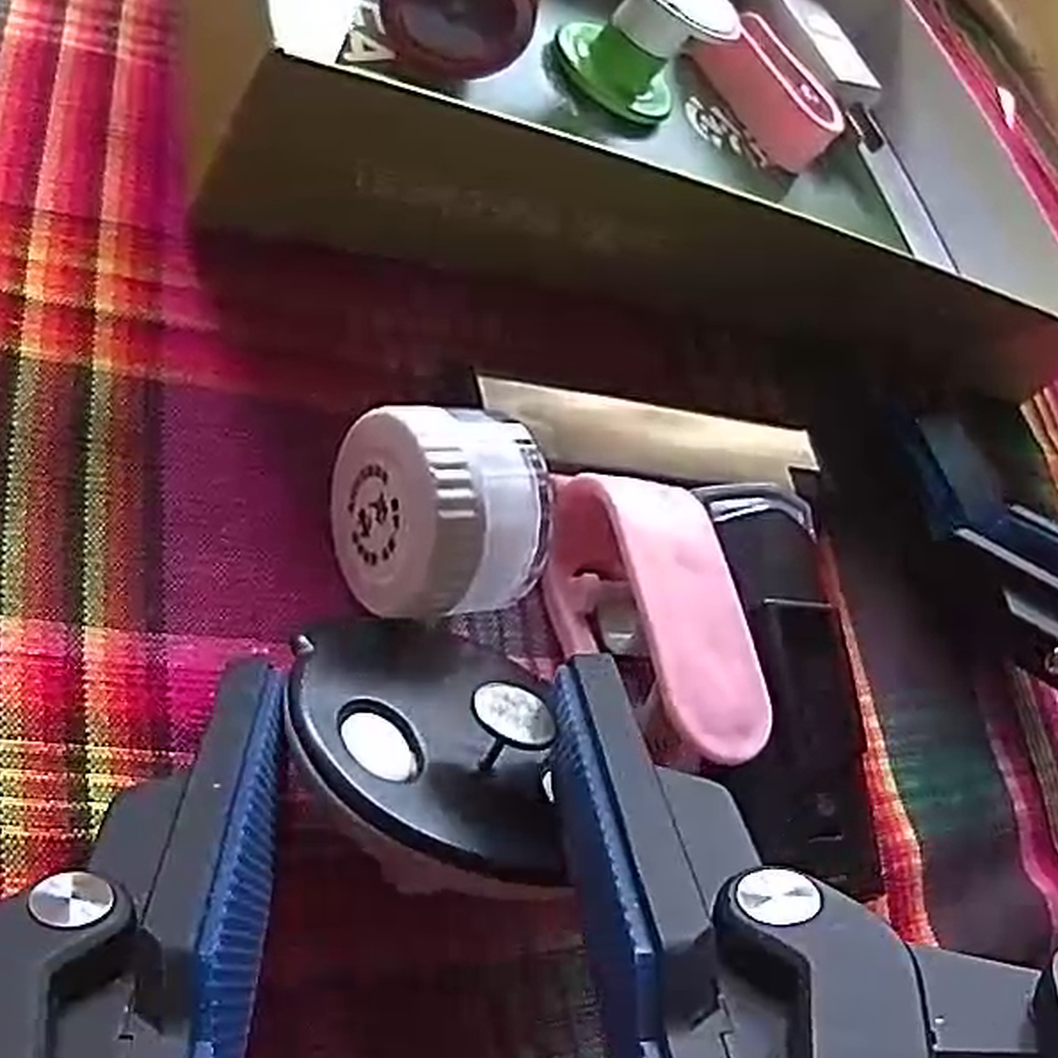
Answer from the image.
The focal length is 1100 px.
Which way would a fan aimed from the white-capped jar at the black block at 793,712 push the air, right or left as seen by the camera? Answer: right
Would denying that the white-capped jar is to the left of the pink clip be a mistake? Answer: yes
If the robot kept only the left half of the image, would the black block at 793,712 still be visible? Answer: no
